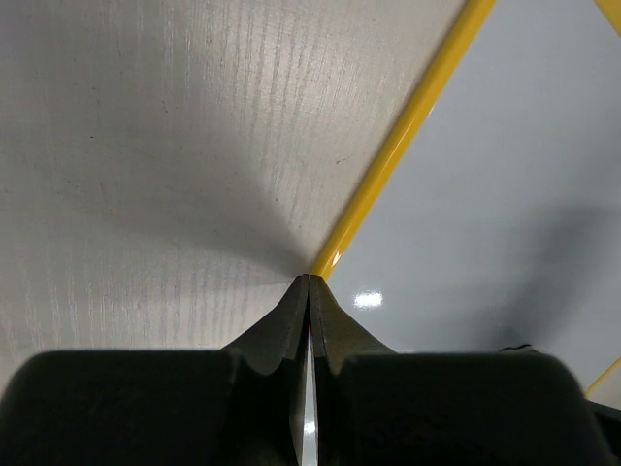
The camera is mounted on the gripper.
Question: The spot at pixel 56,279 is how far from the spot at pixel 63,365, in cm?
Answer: 11

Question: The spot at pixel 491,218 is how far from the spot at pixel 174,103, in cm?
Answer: 14

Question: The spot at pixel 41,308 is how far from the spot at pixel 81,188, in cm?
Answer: 5

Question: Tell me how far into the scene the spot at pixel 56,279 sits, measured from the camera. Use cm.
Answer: 12

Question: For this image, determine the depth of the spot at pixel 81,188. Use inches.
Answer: 4

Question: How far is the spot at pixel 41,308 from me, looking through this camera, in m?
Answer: 0.12

